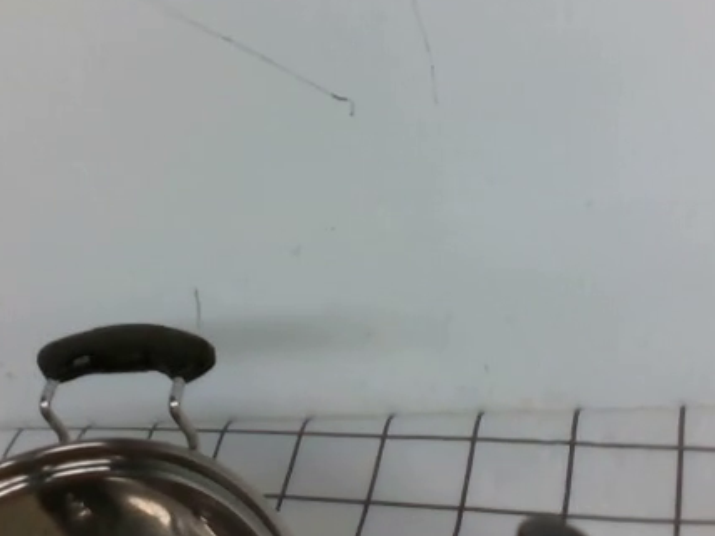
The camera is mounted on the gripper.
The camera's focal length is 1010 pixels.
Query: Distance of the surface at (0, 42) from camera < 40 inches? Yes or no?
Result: yes
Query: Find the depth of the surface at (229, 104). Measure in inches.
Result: approximately 16.9 inches
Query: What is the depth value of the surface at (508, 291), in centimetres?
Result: approximately 47.0 centimetres
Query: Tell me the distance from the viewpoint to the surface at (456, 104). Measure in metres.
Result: approximately 0.409 metres
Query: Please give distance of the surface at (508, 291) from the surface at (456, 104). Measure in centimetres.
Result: approximately 10.2 centimetres
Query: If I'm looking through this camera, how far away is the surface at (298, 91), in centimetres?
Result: approximately 41.9 centimetres
